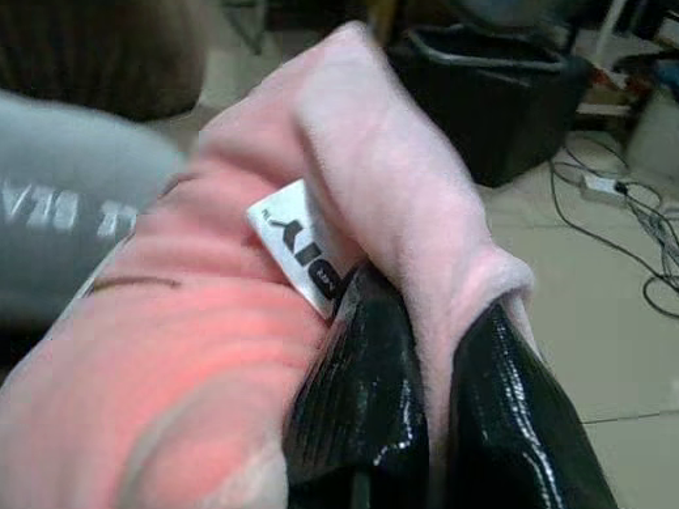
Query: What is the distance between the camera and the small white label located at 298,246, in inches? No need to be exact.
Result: 4 in
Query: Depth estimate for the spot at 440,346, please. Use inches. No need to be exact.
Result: 3 in
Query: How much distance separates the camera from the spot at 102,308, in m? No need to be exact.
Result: 0.12 m
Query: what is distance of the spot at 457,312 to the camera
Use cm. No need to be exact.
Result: 7 cm
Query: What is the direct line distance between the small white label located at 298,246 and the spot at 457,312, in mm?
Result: 51 mm
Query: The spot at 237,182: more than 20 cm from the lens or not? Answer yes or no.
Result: no
